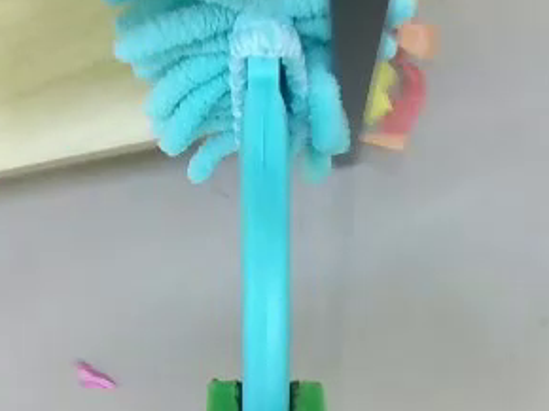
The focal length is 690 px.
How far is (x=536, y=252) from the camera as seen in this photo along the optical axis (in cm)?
34.4

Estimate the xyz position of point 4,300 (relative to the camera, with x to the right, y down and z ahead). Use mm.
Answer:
(-166, 58, 400)

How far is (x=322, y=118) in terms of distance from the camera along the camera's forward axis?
13.8 cm

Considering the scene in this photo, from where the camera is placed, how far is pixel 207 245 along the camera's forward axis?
0.377 meters

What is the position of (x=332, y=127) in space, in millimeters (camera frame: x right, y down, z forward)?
(12, -16, 140)

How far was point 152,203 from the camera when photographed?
0.384 metres

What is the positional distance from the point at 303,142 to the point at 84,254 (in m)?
0.276

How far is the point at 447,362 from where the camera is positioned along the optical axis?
35.2cm

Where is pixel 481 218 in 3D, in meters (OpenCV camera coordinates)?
(0.109, 0.006, 0.350)

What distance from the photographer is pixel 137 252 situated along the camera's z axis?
385 millimetres

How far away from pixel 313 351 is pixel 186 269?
0.273ft

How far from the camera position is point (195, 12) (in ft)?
0.439

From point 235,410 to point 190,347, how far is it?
257mm

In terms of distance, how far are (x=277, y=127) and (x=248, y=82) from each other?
0.010 meters

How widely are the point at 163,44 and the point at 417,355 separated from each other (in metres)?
0.265

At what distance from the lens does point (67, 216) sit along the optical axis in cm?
39.3

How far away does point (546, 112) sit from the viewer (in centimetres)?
34.4

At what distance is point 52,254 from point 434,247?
220 millimetres
